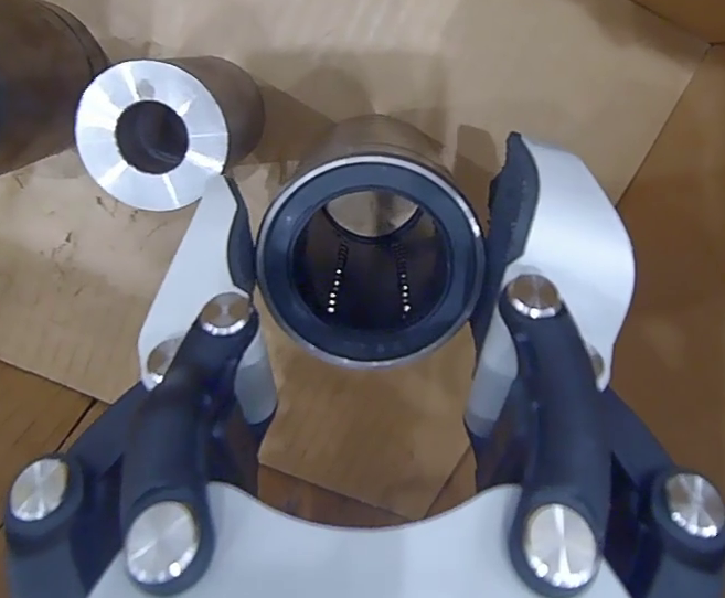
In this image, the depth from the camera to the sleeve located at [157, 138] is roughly 13 centimetres.
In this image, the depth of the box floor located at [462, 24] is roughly 15 centimetres.
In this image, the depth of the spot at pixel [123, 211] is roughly 18 centimetres.
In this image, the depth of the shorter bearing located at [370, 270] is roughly 14 centimetres.
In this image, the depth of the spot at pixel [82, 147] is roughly 13 centimetres.
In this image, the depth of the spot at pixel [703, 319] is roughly 13 centimetres.
